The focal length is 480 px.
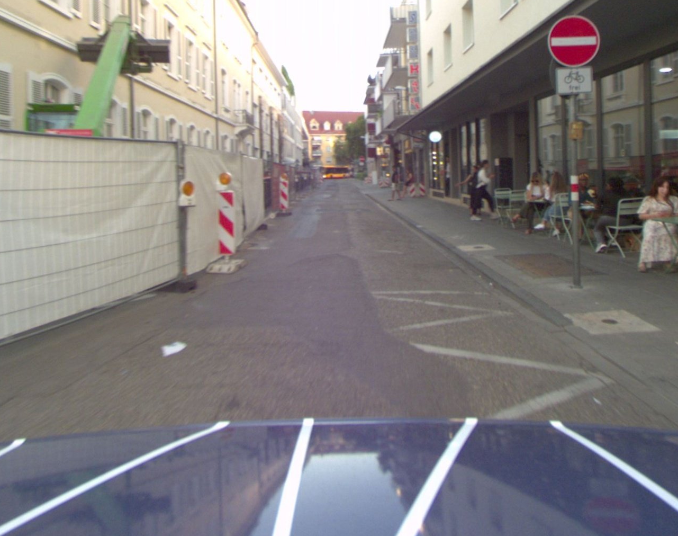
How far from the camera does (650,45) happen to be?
23.1ft

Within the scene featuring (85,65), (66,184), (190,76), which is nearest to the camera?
(66,184)

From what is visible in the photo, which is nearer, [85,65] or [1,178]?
[1,178]

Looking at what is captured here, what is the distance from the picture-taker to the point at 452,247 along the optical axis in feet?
33.9

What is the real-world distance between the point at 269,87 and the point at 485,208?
4070cm

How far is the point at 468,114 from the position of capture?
1695 cm

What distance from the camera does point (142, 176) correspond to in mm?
5490

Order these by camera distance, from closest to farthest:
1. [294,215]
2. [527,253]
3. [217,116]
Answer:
[527,253], [294,215], [217,116]

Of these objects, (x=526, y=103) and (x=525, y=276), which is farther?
(x=526, y=103)

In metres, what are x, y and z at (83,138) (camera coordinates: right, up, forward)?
(-3.66, 1.82, 6.40)

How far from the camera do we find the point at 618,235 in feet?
24.8

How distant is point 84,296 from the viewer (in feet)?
15.9

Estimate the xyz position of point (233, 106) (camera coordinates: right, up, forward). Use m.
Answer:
(-7.12, 10.66, 30.19)

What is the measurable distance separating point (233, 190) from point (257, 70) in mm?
36894

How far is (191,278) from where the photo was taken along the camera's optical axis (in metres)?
6.68

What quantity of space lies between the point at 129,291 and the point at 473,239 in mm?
7840

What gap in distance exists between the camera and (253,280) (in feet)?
25.1

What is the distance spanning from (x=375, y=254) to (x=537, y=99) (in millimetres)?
5536

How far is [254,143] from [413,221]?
2639 centimetres

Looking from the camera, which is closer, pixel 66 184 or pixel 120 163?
pixel 66 184

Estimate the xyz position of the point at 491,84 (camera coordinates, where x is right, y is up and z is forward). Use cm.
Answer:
(346, 419, 1067)

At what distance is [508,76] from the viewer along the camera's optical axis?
9.79 m

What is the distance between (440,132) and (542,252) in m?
13.9
